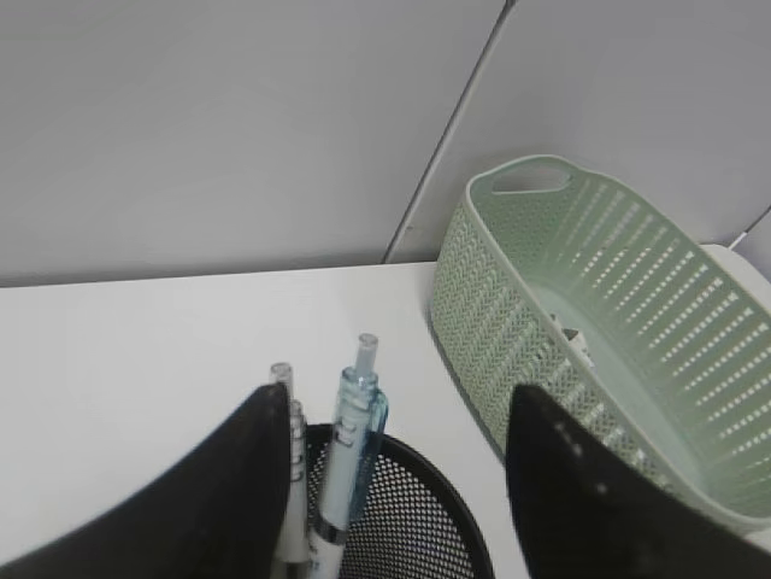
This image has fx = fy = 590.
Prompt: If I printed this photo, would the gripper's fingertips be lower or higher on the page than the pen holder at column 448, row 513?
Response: The gripper's fingertips are higher in the photo.

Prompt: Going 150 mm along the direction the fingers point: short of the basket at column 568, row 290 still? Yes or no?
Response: yes

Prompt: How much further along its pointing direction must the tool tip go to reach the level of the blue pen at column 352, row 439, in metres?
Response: The gripper's remaining advance to be level with the blue pen at column 352, row 439 is 0.027 m.

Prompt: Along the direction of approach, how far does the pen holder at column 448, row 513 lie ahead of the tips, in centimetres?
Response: Depth-wise, along the approach, the pen holder at column 448, row 513 lies in front of the fingers by 3.8 cm.

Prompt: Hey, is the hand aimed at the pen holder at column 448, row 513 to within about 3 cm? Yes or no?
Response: no

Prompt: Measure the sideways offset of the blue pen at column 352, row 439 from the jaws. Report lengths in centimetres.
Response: The left-right offset of the blue pen at column 352, row 439 with respect to the end effector is 1.1 cm to the left.

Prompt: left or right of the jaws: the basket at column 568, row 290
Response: Relative to the gripper, the basket at column 568, row 290 is on the right.

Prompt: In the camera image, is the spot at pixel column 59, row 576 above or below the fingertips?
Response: The spot at pixel column 59, row 576 appears below the fingertips in the camera image.

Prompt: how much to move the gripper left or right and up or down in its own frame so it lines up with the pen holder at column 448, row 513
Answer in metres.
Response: In the gripper's frame, pointing the fingers straight at the pen holder at column 448, row 513 calls for a shift of 0.016 m to the right and 0.058 m down.

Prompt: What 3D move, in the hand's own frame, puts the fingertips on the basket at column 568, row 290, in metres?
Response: The fingertips will meet the basket at column 568, row 290 after a gripper-frame move of 0.124 m to the right, 0.091 m down and 0.283 m forward.

